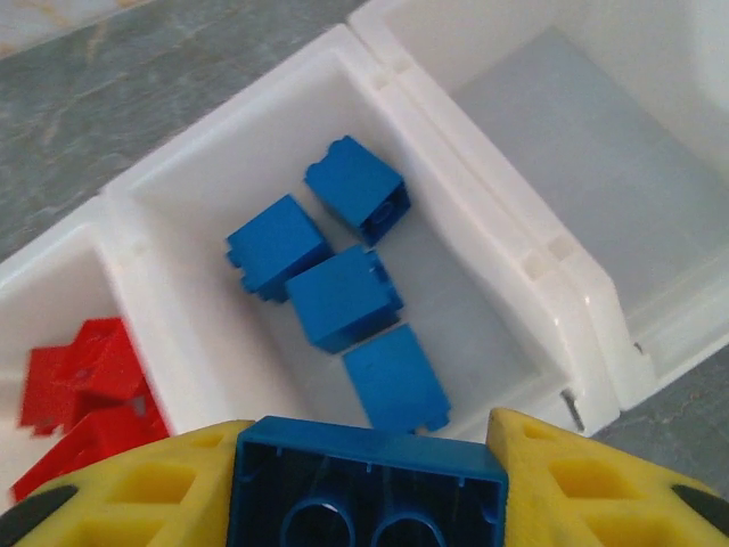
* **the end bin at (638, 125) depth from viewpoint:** 9 in
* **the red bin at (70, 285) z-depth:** 8 in
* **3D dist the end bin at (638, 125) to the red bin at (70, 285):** 11 in
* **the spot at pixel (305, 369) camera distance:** 9 in
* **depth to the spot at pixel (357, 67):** 7 in
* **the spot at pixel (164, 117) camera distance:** 11 in
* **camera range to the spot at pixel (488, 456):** 3 in
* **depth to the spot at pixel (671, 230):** 8 in
